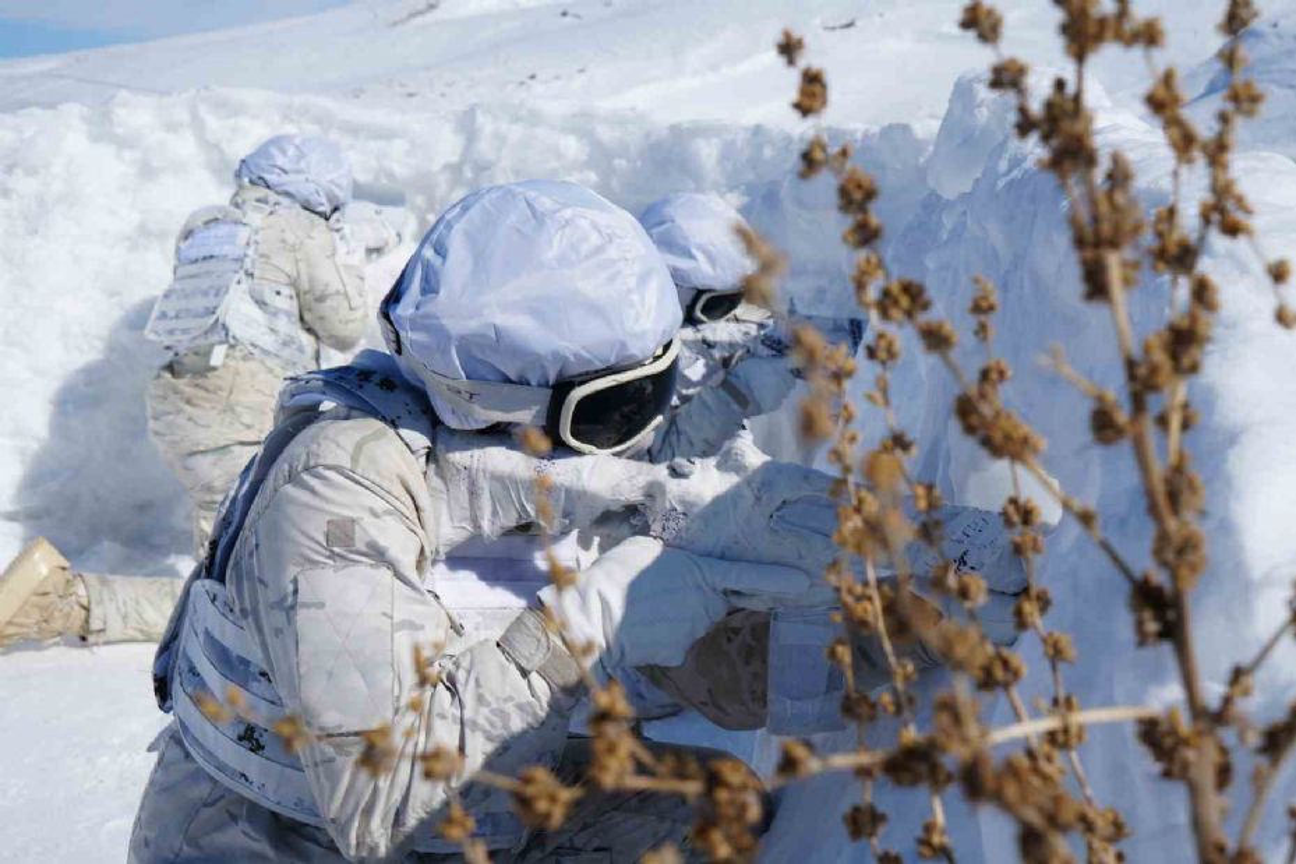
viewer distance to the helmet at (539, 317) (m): 2.11
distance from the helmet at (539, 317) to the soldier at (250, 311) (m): 2.06
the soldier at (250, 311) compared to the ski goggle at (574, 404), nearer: ski goggle
